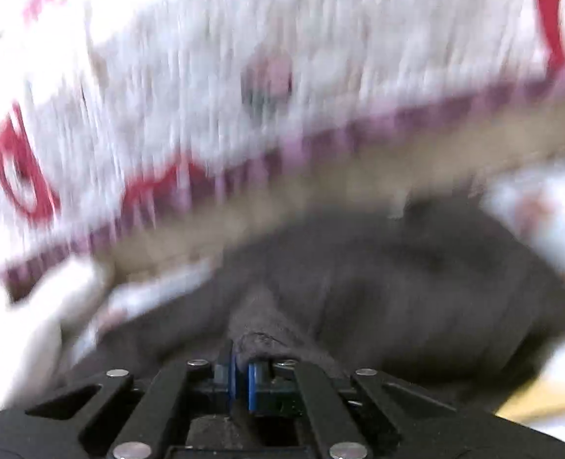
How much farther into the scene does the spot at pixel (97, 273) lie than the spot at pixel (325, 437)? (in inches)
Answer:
About 21.6 inches further away.
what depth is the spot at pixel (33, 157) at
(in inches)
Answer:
Somewhere near 21.5 inches.
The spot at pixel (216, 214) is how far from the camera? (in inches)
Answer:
Looks like 21.0 inches.
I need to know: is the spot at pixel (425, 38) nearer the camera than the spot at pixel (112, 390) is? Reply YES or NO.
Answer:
NO.
